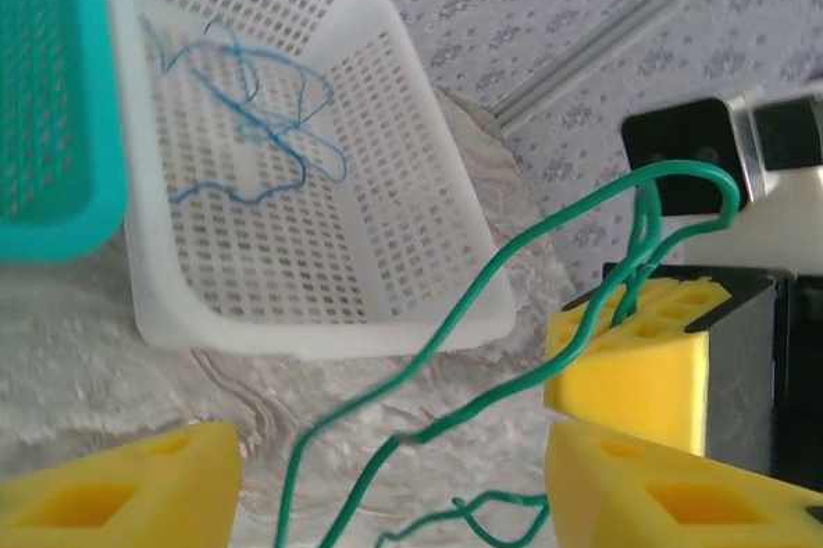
Query: In this image, how far are the gripper's fingertips from the teal basket at pixel (27, 121)? Reply in plain English.
Result: The distance separating the teal basket at pixel (27, 121) from the fingertips is 0.242 m.
Query: how much further does the gripper need to advance to be level with the white basket at pixel (352, 267)
Reply in plain English.
Result: Looking down the gripper's axis, the fingertips are behind the white basket at pixel (352, 267) by 0.320 m.
Query: How far to the side of the end effector does the white basket at pixel (352, 267) lie? Reply in plain English.
Result: The lateral offset of the white basket at pixel (352, 267) from the gripper fingertips is 0.031 m left.
